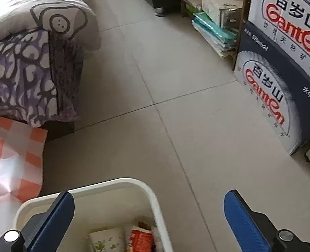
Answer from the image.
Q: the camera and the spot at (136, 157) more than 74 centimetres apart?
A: No.
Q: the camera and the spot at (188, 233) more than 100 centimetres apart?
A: No.
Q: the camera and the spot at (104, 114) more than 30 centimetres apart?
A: Yes.
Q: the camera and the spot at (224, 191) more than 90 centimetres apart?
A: No.
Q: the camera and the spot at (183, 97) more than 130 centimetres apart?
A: No.
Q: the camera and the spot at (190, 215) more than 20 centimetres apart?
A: Yes.
